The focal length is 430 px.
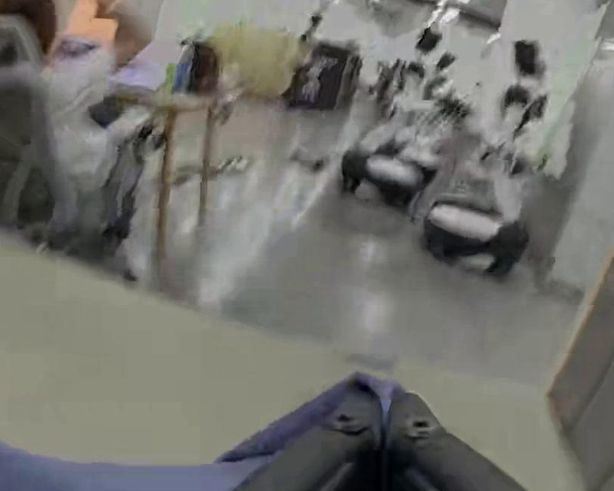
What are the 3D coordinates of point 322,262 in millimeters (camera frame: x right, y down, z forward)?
(85, 99, 2489)

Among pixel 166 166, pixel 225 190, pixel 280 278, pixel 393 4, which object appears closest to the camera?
pixel 166 166

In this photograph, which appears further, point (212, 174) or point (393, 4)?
point (393, 4)

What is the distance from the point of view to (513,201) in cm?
266.5

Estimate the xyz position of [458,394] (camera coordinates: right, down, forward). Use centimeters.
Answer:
(31.2, 32.6, 84.7)

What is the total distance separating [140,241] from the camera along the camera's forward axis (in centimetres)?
221.7

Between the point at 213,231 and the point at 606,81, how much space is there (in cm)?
275.7

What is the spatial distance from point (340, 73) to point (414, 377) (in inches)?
260.69

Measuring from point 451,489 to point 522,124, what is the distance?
2.795 m

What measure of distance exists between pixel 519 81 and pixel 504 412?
7.415 ft

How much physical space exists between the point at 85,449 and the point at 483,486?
0.670 metres

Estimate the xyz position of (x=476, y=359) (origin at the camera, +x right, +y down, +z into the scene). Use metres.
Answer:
(0.779, 0.553, 1.884)

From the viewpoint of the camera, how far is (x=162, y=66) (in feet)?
6.045

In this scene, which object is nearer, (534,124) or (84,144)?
(84,144)

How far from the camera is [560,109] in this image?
2870 mm

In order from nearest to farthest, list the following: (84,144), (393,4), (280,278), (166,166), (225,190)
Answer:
(84,144) → (166,166) → (280,278) → (225,190) → (393,4)

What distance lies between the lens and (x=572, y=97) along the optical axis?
2.864 metres

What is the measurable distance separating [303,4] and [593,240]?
235.72 inches

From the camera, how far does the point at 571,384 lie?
73.2cm

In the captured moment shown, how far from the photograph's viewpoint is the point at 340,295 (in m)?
2.196

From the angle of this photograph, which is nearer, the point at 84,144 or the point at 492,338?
the point at 84,144

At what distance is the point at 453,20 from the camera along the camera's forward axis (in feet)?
20.308

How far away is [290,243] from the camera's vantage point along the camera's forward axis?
2.612m
